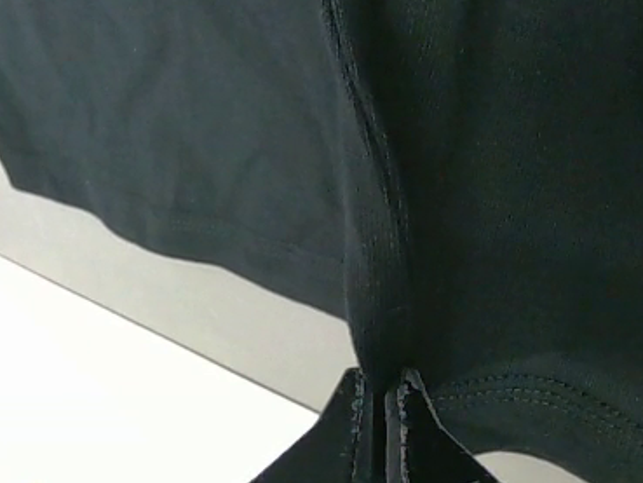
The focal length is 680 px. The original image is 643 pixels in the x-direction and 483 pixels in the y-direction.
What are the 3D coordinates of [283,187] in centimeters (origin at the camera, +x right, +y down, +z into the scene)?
(-1.2, -1.7, 22.4)

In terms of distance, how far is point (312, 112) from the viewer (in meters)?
0.201

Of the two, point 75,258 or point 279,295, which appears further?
point 75,258

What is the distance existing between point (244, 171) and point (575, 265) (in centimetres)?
11.9

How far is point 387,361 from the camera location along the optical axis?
5.80 inches

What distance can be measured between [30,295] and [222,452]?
0.626 feet

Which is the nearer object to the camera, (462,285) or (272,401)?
(462,285)

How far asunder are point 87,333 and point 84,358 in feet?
0.069

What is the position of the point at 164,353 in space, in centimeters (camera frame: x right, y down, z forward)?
(-7.7, 5.5, 34.0)

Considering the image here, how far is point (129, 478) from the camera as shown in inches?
10.65

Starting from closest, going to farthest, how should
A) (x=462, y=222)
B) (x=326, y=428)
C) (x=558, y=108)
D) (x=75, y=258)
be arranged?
(x=326, y=428) → (x=558, y=108) → (x=462, y=222) → (x=75, y=258)

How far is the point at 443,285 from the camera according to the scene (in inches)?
6.81

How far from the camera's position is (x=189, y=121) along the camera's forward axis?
24.1cm

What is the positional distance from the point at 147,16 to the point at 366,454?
180 millimetres

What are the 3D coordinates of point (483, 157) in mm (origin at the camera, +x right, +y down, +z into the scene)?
(38, -19, 158)

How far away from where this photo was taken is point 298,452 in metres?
0.097

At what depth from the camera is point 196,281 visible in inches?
11.86

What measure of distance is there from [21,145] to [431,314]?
234mm

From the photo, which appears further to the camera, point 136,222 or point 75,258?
point 75,258

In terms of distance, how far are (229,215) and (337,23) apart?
11.1 cm

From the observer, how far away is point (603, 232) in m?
0.149

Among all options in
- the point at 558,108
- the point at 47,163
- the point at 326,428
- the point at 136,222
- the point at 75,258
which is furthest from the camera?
the point at 75,258

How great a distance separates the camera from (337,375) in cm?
26.3
